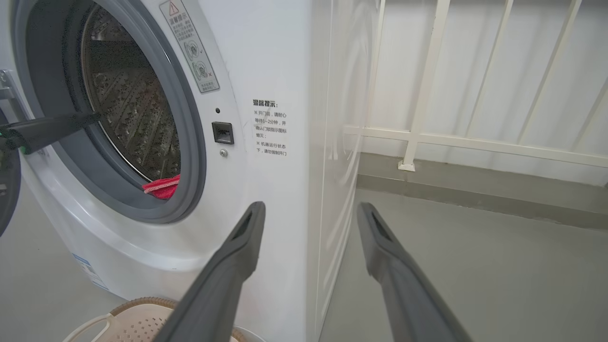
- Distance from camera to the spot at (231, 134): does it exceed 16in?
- no
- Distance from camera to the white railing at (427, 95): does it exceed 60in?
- no
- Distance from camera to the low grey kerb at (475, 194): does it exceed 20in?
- yes
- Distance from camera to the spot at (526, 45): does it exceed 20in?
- yes
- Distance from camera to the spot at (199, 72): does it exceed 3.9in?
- yes
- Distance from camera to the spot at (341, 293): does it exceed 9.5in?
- yes
